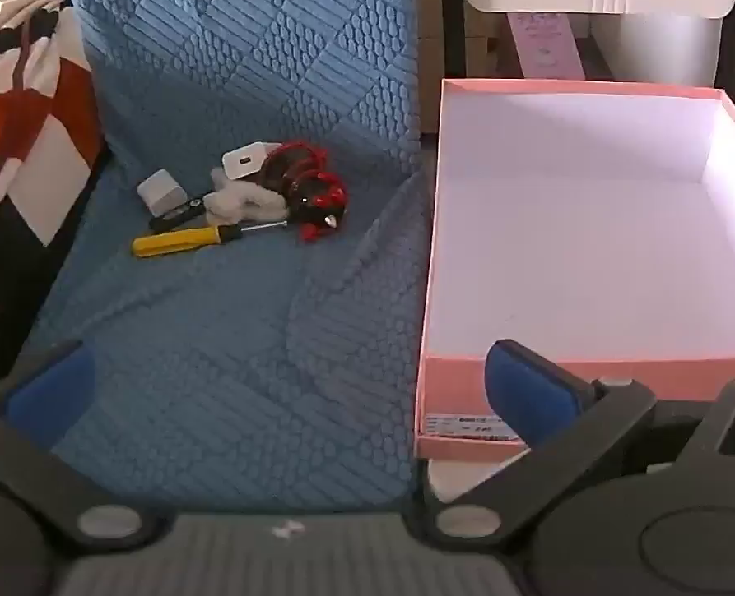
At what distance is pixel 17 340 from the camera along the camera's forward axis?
0.500 m

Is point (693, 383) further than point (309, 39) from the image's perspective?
No

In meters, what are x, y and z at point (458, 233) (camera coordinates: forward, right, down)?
(0.561, 0.085, -0.058)

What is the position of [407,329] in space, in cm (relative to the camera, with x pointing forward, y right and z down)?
(50.2, 3.3, 2.6)

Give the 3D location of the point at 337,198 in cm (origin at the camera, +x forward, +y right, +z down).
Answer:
(57.8, -2.9, -9.5)

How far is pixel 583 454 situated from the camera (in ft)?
0.242

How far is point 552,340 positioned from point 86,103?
0.524 meters

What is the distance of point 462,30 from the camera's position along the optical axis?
507 millimetres

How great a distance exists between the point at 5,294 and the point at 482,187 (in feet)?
1.548

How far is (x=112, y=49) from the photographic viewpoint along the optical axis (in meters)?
0.536

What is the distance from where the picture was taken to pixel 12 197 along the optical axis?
0.492m

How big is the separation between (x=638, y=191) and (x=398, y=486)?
38.0 cm

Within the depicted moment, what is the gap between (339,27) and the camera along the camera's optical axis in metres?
0.495

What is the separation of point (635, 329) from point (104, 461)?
1.419 ft

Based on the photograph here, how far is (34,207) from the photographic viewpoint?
0.522m

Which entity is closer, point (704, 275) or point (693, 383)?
point (693, 383)

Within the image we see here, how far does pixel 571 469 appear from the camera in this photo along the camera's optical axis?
0.071m

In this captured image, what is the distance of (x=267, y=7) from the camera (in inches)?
19.30

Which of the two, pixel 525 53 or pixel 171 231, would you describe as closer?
pixel 171 231

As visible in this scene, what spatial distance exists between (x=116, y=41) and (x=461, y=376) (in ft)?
1.519

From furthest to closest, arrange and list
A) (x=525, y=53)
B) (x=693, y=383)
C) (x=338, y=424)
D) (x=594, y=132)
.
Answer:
(x=525, y=53)
(x=594, y=132)
(x=338, y=424)
(x=693, y=383)

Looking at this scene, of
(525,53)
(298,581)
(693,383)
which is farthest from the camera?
(525,53)

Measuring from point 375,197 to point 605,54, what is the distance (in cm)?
99.6
